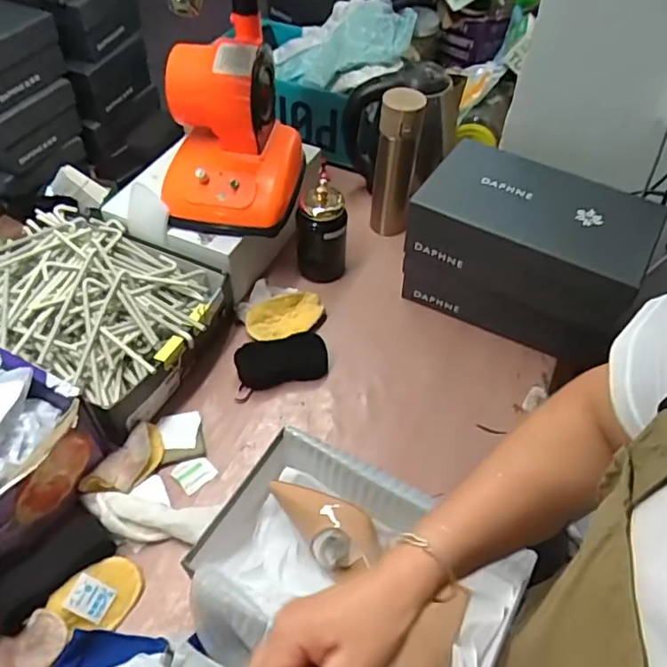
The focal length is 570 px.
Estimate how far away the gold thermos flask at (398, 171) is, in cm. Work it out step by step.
Endpoints: (407, 88), (382, 236)
Physical size: about 24.2 cm
Apparent size = sqrt((407 - 382)^2 + (236 - 88)^2) = 150 px
Depth = focal length * physical size / apparent size = 570 * 24.2 / 150 = 92.0 cm
